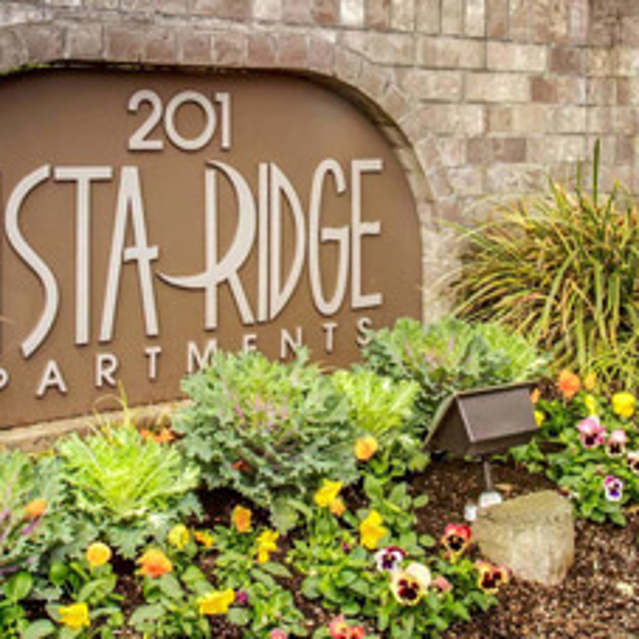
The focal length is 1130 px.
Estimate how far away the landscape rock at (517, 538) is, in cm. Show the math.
Edges: (472, 537), (576, 537)
True span ~ 27.1 cm
Span in pixels = 576 - 472 = 104 px
Distance = focal length * true span / span in pixels = 1130 * 27.1 / 104 = 294.5 cm
